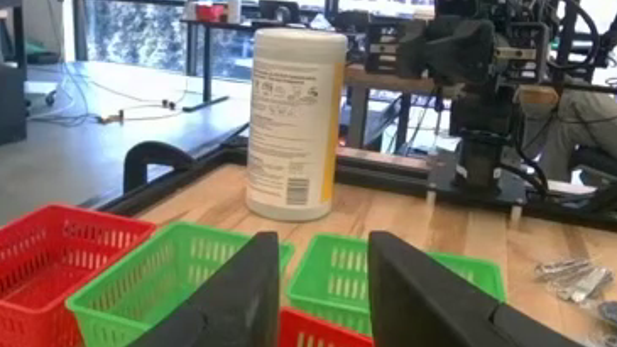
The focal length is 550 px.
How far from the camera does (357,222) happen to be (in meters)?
0.660

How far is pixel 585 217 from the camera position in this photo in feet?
2.310

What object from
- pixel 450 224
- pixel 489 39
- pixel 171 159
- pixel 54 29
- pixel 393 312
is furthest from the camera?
pixel 54 29

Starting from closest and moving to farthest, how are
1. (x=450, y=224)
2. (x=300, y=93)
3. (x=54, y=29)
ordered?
(x=300, y=93) → (x=450, y=224) → (x=54, y=29)

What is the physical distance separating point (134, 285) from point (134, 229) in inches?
2.60

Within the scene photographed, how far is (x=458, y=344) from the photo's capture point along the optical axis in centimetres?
6.7

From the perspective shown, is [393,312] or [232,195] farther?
[232,195]

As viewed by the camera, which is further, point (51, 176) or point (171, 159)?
point (51, 176)

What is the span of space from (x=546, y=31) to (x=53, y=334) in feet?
1.597

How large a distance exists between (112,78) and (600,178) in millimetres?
4177

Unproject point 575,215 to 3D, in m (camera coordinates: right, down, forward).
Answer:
(0.336, 0.053, 0.707)

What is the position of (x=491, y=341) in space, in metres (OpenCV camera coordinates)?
(0.021, 0.020, 0.066)

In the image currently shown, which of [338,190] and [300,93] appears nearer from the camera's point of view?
[300,93]

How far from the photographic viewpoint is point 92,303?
0.364 metres

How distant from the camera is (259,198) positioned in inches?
25.44

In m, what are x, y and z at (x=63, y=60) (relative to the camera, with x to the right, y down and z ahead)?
(-2.394, -1.106, 5.178)

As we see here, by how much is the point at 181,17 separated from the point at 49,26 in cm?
134.8

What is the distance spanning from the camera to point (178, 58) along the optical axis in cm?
502.1

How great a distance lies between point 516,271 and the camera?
56.9 centimetres

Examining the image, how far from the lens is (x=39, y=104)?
4174 mm

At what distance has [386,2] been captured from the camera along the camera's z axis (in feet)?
14.096

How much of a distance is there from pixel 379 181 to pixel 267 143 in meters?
0.216
